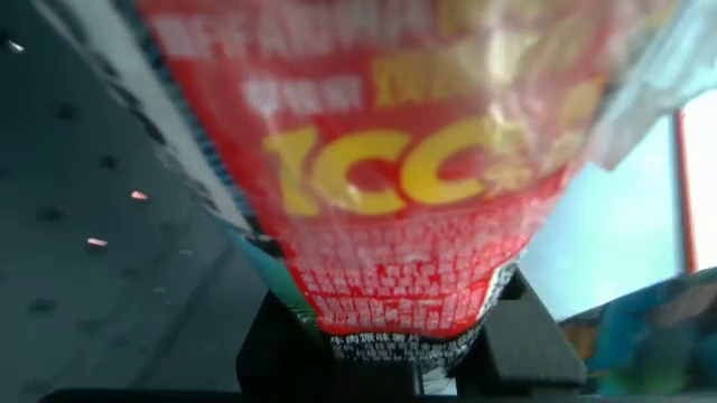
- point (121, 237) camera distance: 0.149 m
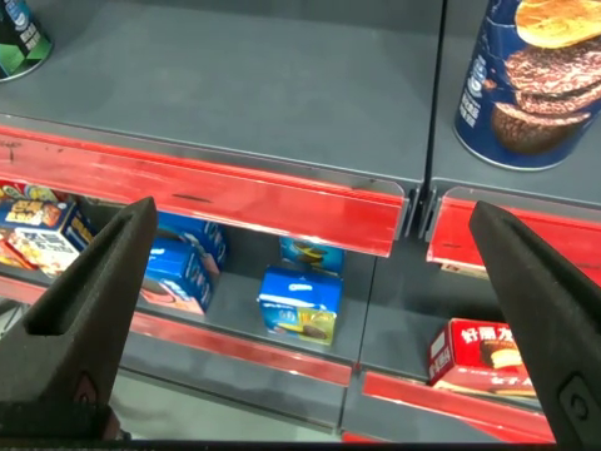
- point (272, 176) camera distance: 0.241 m
